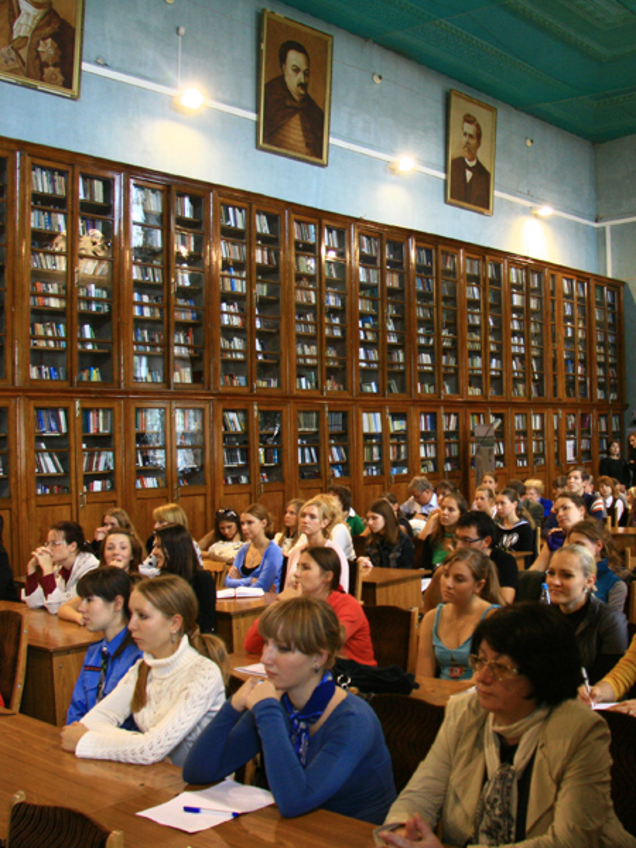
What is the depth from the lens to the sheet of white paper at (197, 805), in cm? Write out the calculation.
Edge pixels: (137, 814), (273, 797)
Real size across the line of sight ~ 34.2 cm
Size in the image = sqrt((273 - 137)**2 + (814 - 797)**2) = 137 px
Focal length ~ 880 px
Depth = focal length * real size / size in the image = 880 * 34.2 / 137 = 219.7 cm
